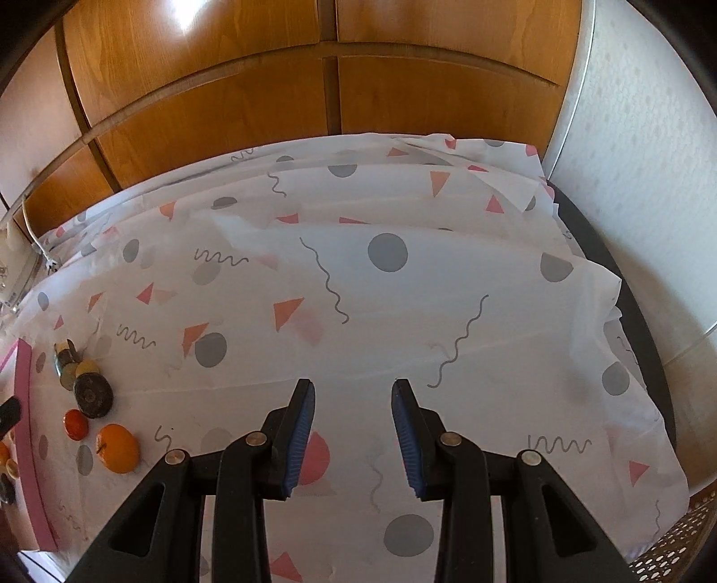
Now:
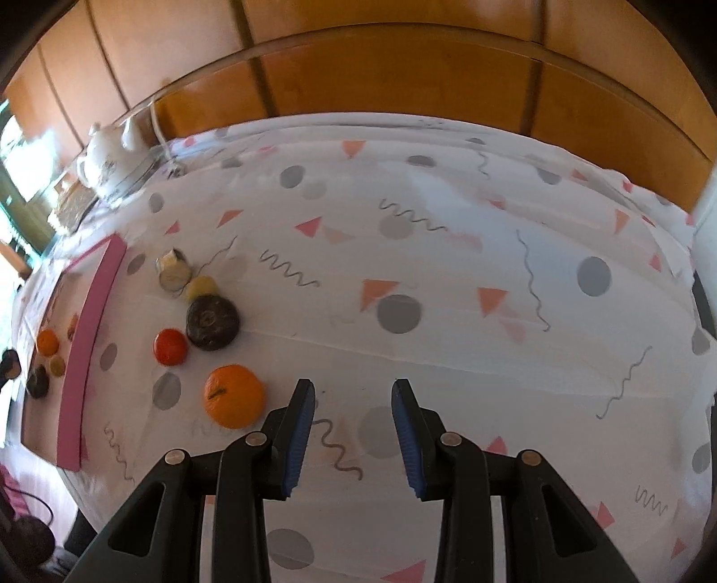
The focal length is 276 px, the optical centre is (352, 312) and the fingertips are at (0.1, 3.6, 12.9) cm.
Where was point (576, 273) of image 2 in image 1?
[368, 256]
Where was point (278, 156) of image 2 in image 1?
[119, 234]
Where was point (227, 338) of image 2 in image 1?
[107, 406]
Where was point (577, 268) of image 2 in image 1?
[368, 251]
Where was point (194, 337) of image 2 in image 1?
[87, 412]
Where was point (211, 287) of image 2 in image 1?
[91, 367]
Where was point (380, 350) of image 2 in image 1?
[202, 384]
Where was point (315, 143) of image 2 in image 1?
[143, 214]
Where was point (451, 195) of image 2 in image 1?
[246, 227]
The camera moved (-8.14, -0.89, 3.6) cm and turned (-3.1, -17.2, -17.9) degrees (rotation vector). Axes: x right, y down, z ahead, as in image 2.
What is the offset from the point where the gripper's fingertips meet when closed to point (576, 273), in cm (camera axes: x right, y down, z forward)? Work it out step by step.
Same point in image 1: (368, 256)
Lens distortion: too large to triangulate
Depth by eye: about 15.4 cm
Right of the camera: about 16.8 cm
Down from the camera: about -3.0 cm
Offset = (right, down, depth) - fingertips = (16.8, -3.0, 15.4) - (0.1, 3.6, 12.9) = (16.7, -6.6, 2.5) cm
If I closed now, would that point be between the fingertips? no
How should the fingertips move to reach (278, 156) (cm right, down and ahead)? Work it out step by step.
Same point in image 1: (119, 234)
Lens distortion: too large to triangulate
Depth by eye: about 26.8 cm
Right of the camera: about -8.4 cm
Down from the camera: about -17.6 cm
Offset = (right, down, depth) - fingertips = (-8.4, -17.6, 26.8) - (0.1, 3.6, 12.9) = (-8.5, -21.2, 13.9) cm
If I closed now, would that point be between the fingertips? no
